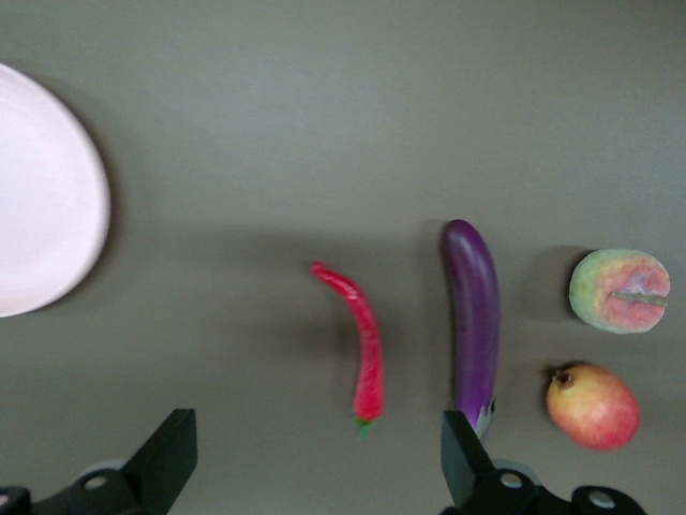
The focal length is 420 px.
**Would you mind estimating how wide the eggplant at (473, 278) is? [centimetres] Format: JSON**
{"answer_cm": 4.0}

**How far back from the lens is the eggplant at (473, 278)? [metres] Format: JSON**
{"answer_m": 0.360}

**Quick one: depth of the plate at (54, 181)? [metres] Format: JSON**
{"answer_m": 0.329}

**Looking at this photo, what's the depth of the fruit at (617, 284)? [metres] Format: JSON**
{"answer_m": 0.350}

